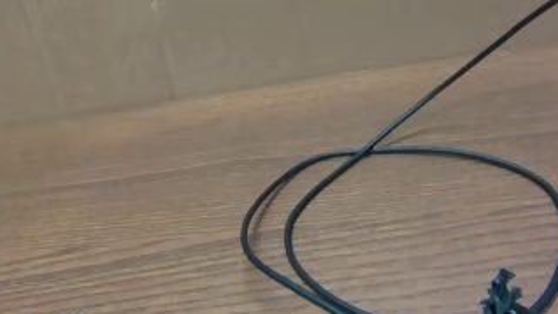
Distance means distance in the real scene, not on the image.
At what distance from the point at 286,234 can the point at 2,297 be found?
0.21m

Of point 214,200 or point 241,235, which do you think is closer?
point 241,235

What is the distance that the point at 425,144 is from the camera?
1.581 ft

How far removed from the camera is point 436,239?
0.38m

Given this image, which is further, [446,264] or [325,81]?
[325,81]

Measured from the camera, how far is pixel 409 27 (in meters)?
0.61

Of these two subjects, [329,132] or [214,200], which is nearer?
[214,200]

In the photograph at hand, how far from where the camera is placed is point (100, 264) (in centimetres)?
41.1

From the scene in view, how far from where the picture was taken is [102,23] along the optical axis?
61.1 cm

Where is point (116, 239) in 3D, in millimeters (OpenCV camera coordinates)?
(-127, 64, 436)

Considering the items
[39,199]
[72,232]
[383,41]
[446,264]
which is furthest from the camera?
[383,41]

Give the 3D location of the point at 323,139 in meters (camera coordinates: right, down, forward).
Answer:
(0.038, -0.016, 0.517)

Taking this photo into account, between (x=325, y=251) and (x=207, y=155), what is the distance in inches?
7.05

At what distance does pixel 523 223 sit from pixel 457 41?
28.1 cm

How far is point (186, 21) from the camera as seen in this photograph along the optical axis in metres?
0.61

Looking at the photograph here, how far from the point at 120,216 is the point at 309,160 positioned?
164 mm

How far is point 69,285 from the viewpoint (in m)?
0.40

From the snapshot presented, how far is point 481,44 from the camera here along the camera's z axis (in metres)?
0.61

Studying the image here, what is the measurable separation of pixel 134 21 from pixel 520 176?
0.41 meters

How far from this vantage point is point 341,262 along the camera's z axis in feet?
1.24

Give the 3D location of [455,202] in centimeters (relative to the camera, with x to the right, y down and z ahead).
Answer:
(11.9, 3.0, 41.3)

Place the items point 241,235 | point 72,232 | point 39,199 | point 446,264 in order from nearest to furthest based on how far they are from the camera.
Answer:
point 446,264, point 241,235, point 72,232, point 39,199

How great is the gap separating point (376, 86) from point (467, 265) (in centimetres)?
26.5
